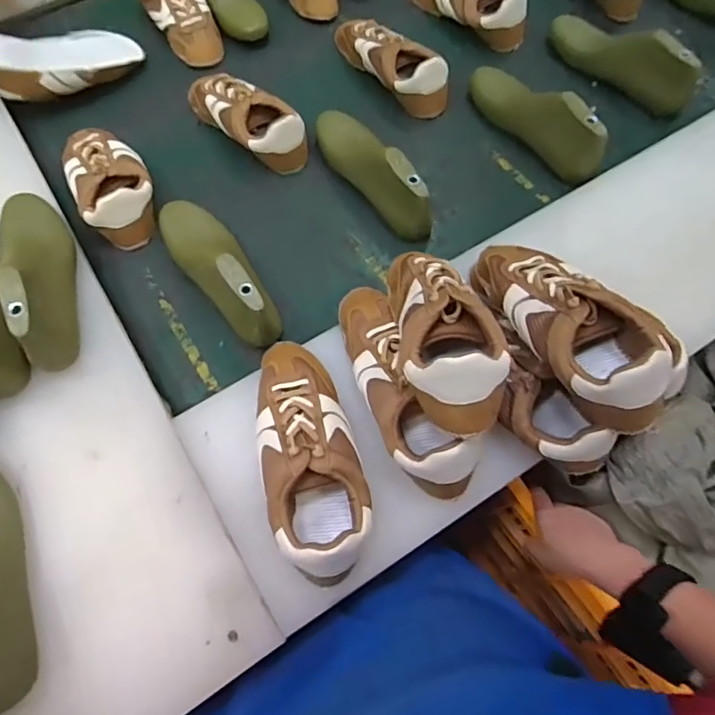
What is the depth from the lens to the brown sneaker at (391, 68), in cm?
81.1
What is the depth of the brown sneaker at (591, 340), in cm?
49.5
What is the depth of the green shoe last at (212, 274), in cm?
63.8
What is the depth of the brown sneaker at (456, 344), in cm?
48.8
